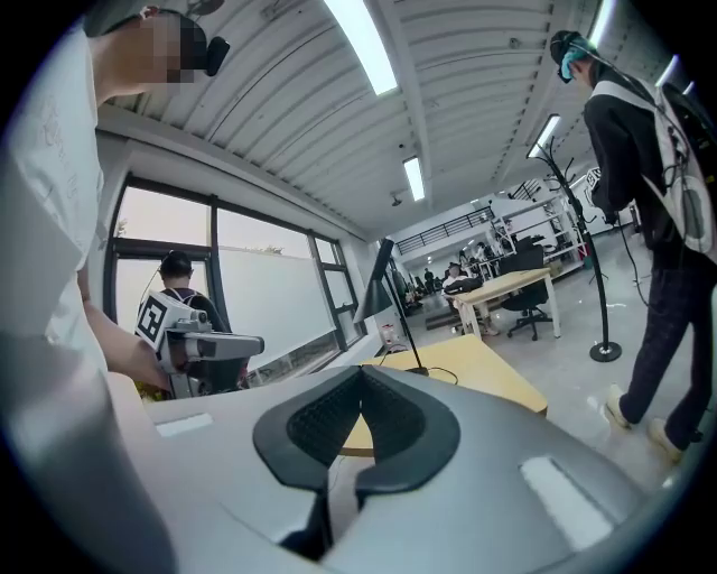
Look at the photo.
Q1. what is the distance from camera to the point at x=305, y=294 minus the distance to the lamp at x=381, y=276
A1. around 1.81 meters

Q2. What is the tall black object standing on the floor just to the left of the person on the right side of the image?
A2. A black coat stand

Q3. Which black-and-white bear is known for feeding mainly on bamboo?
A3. The giant panda

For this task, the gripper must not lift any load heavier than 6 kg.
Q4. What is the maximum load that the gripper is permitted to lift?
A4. 6 kg

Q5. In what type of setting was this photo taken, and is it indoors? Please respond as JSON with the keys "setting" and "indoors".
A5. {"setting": "open workspace or laboratory", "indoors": true}

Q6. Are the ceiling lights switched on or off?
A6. The ceiling lights are switched on.

